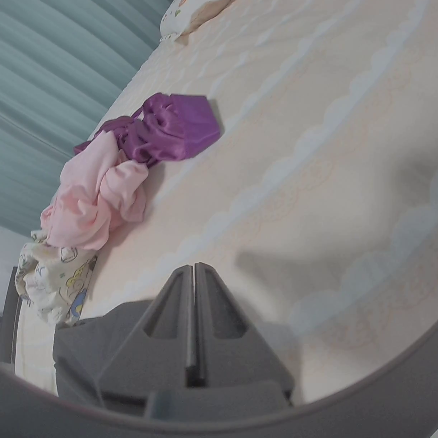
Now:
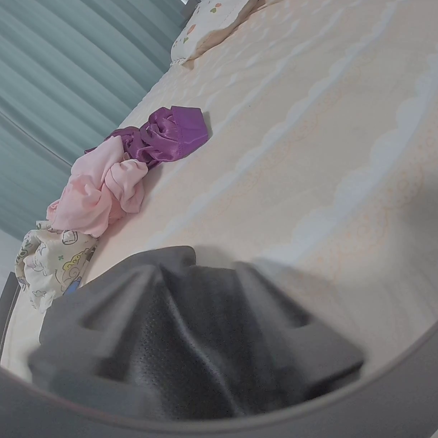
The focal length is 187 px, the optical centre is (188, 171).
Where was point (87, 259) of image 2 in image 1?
[90, 268]
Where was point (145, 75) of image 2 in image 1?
[134, 53]
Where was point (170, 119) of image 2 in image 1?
[170, 109]
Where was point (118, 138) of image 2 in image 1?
[111, 134]
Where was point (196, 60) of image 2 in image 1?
[190, 34]
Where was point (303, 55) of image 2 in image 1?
[331, 36]
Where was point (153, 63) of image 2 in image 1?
[142, 40]
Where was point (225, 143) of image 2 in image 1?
[244, 145]
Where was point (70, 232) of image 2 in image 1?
[68, 248]
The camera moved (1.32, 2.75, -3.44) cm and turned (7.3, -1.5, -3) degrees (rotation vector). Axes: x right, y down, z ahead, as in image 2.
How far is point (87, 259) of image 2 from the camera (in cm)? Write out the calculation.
Match in image 1: (90, 268)
Lens distortion: too large to triangulate
Estimated depth ≈ 26.0 cm
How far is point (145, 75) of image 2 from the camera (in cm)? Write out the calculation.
Match in image 1: (134, 53)
Lens distortion: too large to triangulate
Estimated depth ≈ 137.4 cm
